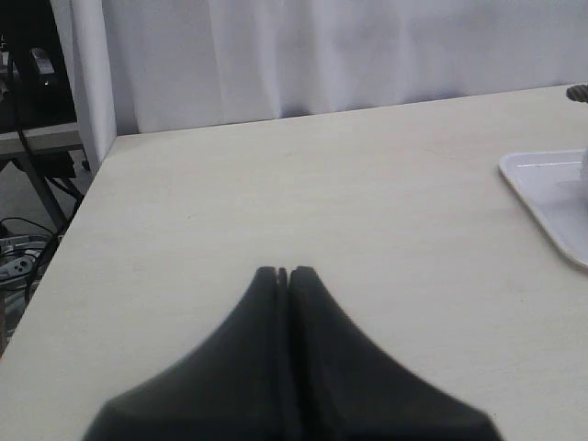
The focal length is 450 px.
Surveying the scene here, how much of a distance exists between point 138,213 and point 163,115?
0.209m

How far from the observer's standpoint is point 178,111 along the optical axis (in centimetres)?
64.9

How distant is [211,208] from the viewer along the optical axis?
49.0 cm

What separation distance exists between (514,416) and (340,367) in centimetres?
26.3

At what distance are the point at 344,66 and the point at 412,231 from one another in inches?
12.21

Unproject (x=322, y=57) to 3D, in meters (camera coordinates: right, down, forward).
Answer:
(0.041, -0.196, 0.624)

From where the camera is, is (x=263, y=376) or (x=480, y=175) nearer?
(x=263, y=376)

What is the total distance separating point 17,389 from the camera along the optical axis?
0.319 metres

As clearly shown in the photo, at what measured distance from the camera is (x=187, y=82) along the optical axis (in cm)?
62.7

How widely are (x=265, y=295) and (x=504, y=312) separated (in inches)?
11.83

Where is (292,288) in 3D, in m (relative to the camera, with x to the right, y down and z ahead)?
(0.000, 0.020, 0.103)

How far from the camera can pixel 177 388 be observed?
62 mm

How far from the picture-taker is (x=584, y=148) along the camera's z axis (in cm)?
53.5

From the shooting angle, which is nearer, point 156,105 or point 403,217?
point 403,217

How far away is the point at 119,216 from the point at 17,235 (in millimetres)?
1492

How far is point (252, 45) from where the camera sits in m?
0.608

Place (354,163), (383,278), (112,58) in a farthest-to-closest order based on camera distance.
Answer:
(112,58) > (354,163) > (383,278)

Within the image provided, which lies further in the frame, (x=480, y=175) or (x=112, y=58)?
(x=112, y=58)

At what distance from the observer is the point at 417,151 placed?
55.8 cm

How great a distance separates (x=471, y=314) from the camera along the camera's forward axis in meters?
0.342

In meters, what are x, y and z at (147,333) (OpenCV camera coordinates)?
(-0.112, 0.103, 0.353)

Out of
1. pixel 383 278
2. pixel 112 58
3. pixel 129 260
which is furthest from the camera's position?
pixel 112 58

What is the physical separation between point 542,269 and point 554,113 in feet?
1.093
